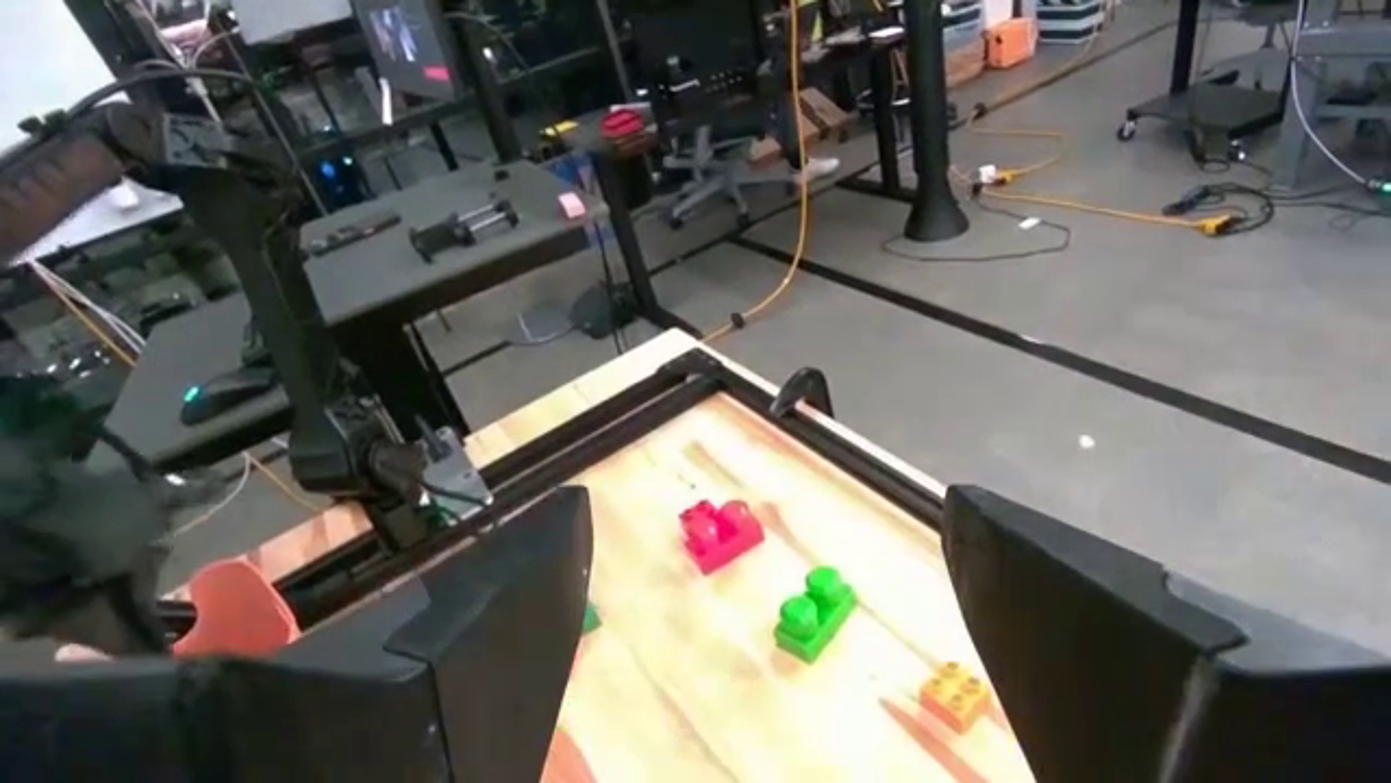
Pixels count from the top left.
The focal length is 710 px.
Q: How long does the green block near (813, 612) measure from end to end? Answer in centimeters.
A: Around 6.5 centimeters long.
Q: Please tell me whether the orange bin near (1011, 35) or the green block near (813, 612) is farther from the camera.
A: The orange bin, by depth.
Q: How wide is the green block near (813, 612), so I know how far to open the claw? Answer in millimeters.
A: Approximately 42 millimeters.
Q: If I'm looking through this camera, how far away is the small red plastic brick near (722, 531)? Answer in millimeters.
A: The depth is 602 millimeters.
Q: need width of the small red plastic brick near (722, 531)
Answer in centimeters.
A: Close to 6.1 centimeters.
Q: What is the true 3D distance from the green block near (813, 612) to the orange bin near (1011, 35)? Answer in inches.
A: 198.7 inches
